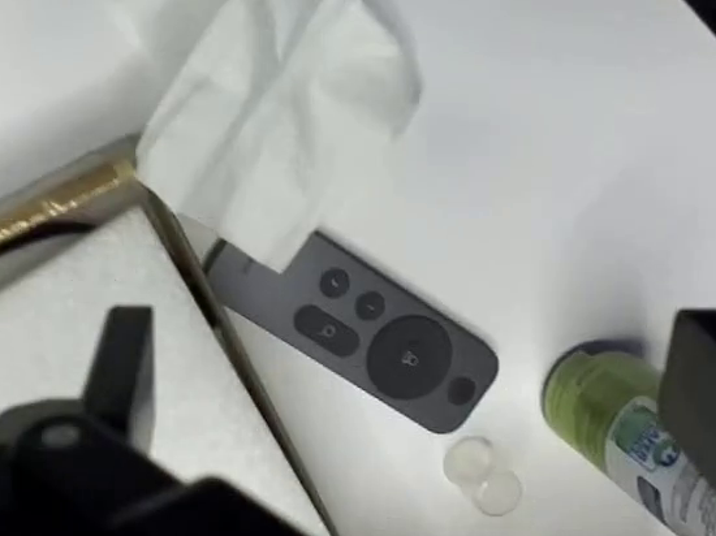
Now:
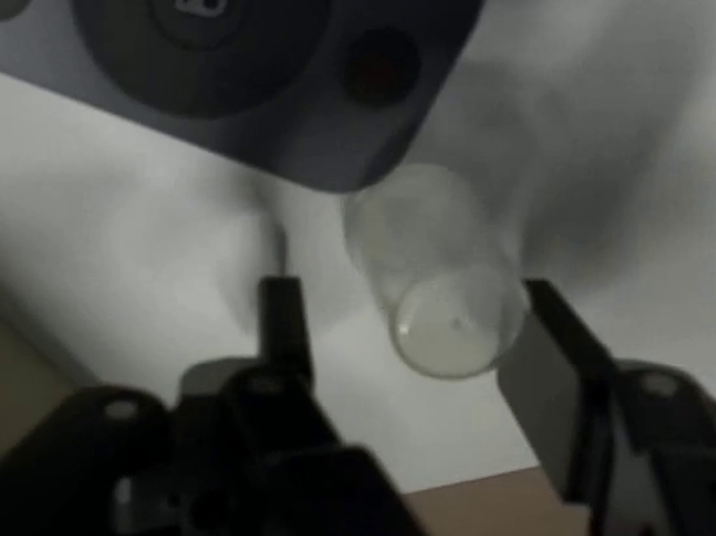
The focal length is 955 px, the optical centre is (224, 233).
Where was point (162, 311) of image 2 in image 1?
[360, 476]
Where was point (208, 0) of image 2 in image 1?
[412, 360]
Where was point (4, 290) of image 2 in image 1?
[304, 458]
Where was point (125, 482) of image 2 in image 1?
on the gripper
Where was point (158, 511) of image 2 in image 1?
on the gripper
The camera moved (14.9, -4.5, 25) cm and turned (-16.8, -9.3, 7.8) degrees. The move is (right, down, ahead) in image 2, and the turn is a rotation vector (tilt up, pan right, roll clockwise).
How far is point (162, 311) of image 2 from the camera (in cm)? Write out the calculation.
Match in image 1: (360, 476)
Lens distortion: small
Corrected for the turn = (360, 476) rotated by (16.8, 9.3, -7.8) degrees = (531, 163)
Shift in x = 531 − 162 = 369 px
Pixels from centre = 531 − 224 = 307 px
Depth = (focal length × move right − pixels from centre × move ahead) ÷ shift = (955 × 14.9 − 307 × 25) ÷ 369 = (14229.5 − 7675) ÷ 369 = 6554.5 ÷ 369 = 17.8 cm
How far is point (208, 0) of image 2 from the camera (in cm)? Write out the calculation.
Match in image 1: (412, 360)
Lens distortion: small
Corrected for the turn = (412, 360) rotated by (16.8, 9.3, -7.8) degrees = (580, 38)
Shift in x = 580 − 208 = 372 px
Pixels from centre = 580 − 224 = 356 px
Depth = (focal length × move right − pixels from centre × move ahead) ÷ shift = (955 × 14.9 − 356 × 25) ÷ 372 = (14229.5 − 8900) ÷ 372 = 5329.5 ÷ 372 = 14.3 cm
